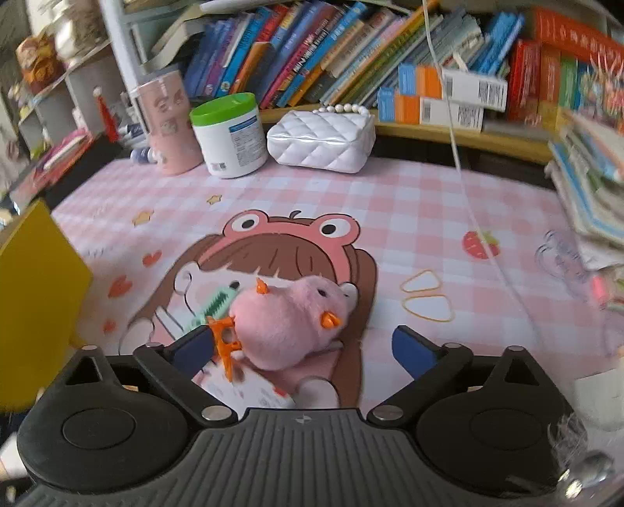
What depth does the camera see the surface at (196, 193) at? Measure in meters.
roughly 0.37 m
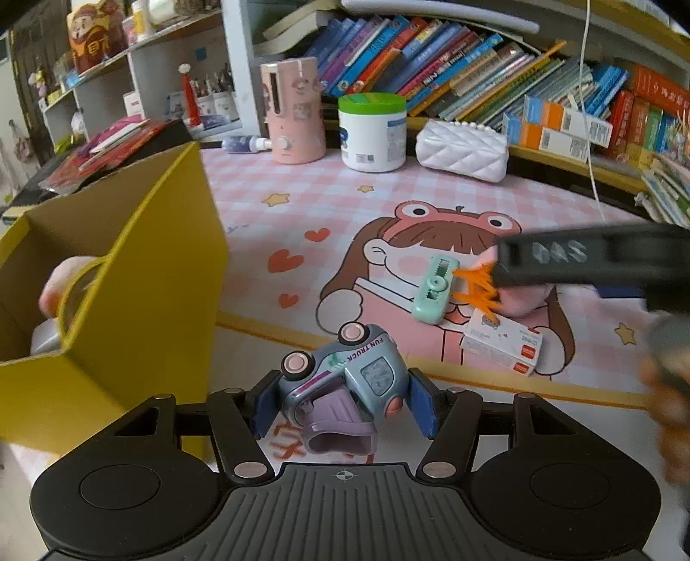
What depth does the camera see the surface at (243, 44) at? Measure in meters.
roughly 0.39 m
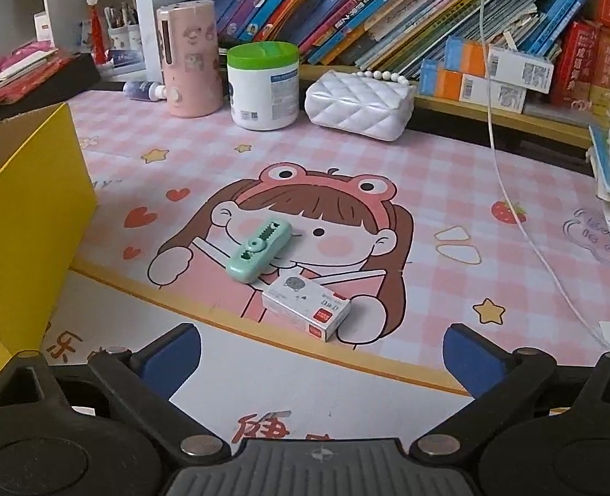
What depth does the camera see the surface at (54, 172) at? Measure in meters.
roughly 0.29 m
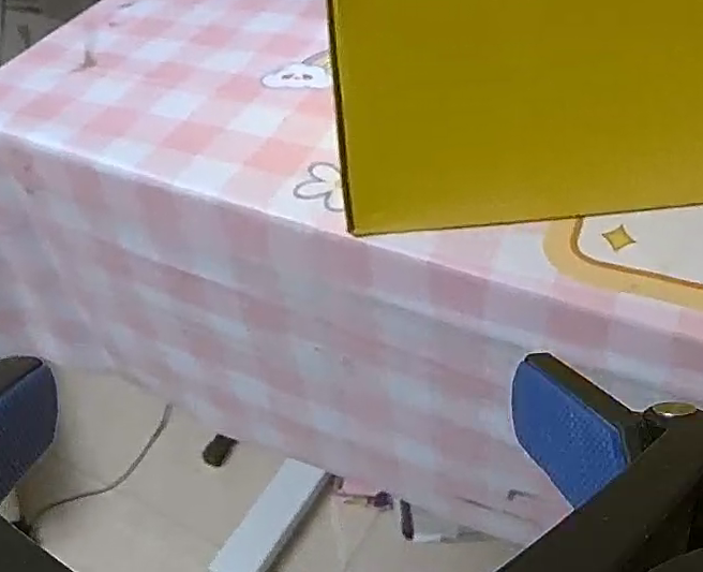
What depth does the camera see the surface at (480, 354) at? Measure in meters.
roughly 0.34 m
